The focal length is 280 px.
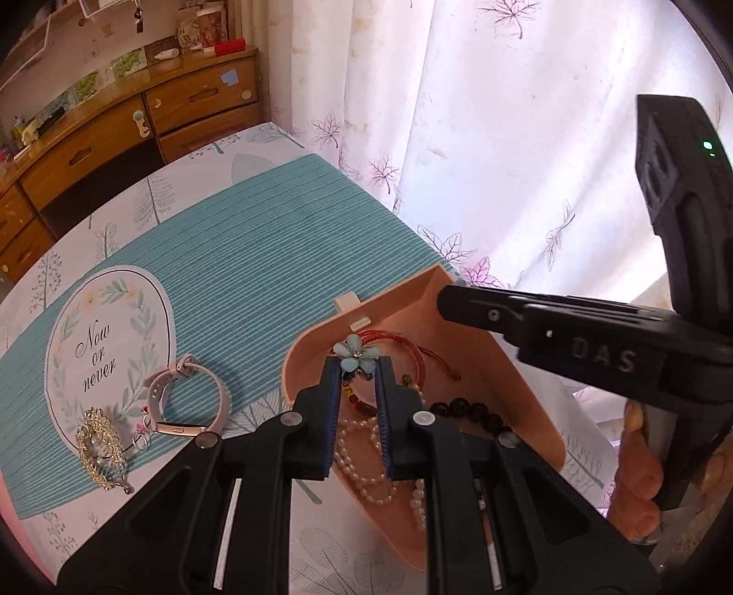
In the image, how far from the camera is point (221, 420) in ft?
0.519

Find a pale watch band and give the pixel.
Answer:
(192,398)

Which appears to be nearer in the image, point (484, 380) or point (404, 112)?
point (484, 380)

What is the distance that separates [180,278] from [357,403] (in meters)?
0.195

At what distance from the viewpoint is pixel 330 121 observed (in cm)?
55.8

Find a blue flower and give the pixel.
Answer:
[357,356]

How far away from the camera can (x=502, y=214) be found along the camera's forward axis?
32.8 cm

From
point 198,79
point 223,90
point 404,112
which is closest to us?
point 404,112

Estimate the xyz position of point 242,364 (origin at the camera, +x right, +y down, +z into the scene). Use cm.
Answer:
(-8.8, 5.8, 19.4)

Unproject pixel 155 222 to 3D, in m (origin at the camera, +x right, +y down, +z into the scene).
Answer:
(-0.239, -0.077, 0.260)

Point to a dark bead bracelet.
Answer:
(472,411)

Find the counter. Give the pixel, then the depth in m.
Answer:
[275,237], 0.259 m

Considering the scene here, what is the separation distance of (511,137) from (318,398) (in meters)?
0.310

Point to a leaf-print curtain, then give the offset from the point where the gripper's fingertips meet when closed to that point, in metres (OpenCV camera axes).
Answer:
[503,137], offset (0.158, -0.200, 0.116)

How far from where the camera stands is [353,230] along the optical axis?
0.272 m

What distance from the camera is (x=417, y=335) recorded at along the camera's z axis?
0.217 meters

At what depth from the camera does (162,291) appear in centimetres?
21.7

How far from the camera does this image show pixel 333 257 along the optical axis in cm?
25.2

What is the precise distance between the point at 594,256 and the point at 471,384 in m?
0.179

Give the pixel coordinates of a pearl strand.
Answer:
(363,438)

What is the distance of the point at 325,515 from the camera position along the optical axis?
0.143 m

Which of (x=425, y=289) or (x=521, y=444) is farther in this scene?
(x=425, y=289)

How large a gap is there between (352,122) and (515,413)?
0.471m
